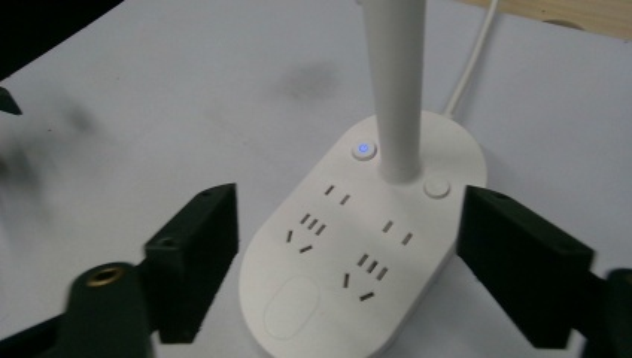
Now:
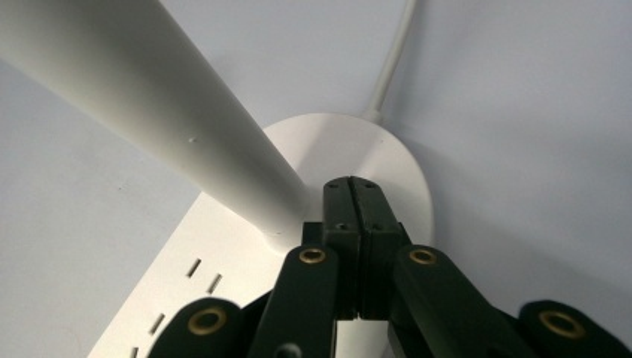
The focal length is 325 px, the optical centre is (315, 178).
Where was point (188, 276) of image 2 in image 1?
[325, 194]
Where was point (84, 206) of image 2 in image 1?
[214, 152]
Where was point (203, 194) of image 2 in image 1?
[333, 148]
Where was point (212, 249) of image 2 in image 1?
[341, 180]
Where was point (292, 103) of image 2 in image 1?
hidden
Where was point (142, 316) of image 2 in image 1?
[293, 214]
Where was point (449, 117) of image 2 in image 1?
[495, 126]
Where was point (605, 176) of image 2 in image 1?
[589, 173]
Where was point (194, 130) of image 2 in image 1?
[410, 98]
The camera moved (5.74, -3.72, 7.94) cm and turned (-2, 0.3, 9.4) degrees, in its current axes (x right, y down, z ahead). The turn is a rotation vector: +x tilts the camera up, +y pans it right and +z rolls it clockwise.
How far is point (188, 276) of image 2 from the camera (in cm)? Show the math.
In image 1: (325, 194)
Lens distortion: small
Without the rotation = (325, 194) rotated by (2, -0.3, -9.4) degrees = (325, 181)
Parallax in x = 325 - 188 = 137 px
Pixels from centre = 325 - 315 = 10 px
Depth = (focal length * move right - pixels from centre * move ahead) / parallax = (325 * 5.74 - 10 * 7.94) / 137 = (1865.5 - 79.4) / 137 = 1786.1 / 137 = 13.0 cm
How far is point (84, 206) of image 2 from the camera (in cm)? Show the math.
In image 1: (214, 152)
Lens distortion: small
Without the rotation = (214, 152) rotated by (2, -0.3, -9.4) degrees = (208, 158)
Parallax in x = 208 - 84 = 124 px
Pixels from centre = 208 - 315 = -107 px
Depth = (focal length * move right - pixels from centre * move ahead) / parallax = (325 * 5.74 - (-107) * 7.94) / 124 = (1865.5 - (-849.58)) / 124 = 2715.08 / 124 = 21.9 cm
